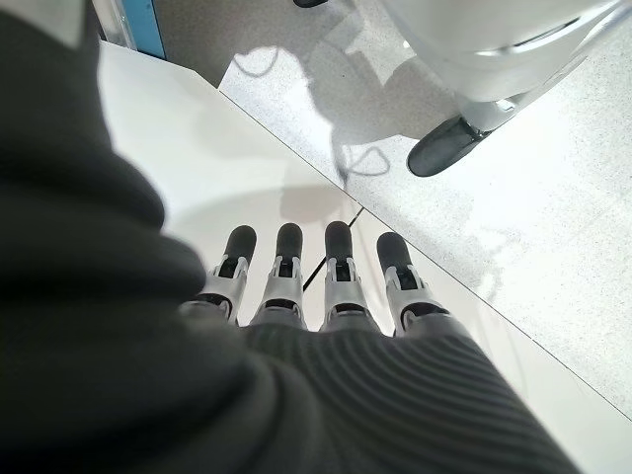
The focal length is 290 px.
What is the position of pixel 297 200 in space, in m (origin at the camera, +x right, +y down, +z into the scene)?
(0.008, -0.048, 0.370)

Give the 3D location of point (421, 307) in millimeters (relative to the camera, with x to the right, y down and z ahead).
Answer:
(39, 21, 88)

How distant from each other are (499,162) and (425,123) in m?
0.135

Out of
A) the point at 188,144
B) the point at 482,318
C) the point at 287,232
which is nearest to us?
the point at 287,232

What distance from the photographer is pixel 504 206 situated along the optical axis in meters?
0.498

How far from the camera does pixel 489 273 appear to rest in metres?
0.524

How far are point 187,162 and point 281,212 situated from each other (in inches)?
4.29

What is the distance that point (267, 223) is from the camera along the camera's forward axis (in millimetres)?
290

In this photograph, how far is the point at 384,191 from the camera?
0.552 metres

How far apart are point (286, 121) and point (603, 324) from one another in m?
0.653

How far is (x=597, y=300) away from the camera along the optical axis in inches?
18.78

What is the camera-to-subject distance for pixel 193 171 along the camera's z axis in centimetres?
28.7

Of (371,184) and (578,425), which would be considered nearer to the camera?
(578,425)

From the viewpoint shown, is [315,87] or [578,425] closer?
[578,425]

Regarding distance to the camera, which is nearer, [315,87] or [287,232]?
[287,232]

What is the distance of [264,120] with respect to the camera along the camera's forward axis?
593mm

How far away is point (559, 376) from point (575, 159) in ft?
1.075

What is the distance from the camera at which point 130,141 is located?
0.264 meters

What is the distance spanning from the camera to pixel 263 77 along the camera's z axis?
56.9cm

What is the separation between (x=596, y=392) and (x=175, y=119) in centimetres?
75.3

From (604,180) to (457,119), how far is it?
0.240 m

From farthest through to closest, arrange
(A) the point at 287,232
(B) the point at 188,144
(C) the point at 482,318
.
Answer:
(C) the point at 482,318 → (B) the point at 188,144 → (A) the point at 287,232

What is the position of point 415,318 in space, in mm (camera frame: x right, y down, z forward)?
(36, 23, 85)
